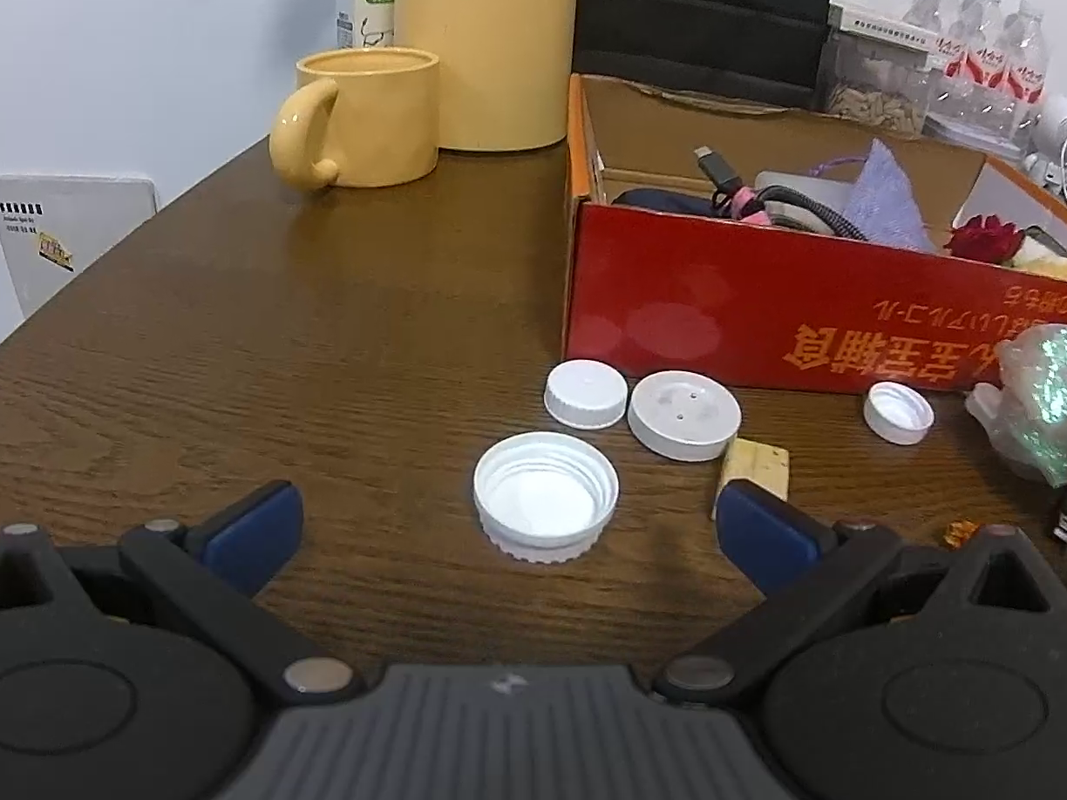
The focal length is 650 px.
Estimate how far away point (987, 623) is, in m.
0.056
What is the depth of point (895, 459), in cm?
21.4
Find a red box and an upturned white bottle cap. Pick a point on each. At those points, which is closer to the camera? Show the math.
Red box: pixel (821, 310), depth ≈ 22.2 cm
Upturned white bottle cap: pixel (547, 498), depth ≈ 17.7 cm
Depths: 17.7 < 22.2
Closer to the camera: upturned white bottle cap
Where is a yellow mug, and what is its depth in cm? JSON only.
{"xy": [368, 118], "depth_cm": 37.9}
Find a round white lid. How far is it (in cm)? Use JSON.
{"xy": [683, 416], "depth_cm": 21.8}
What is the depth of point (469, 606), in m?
0.163
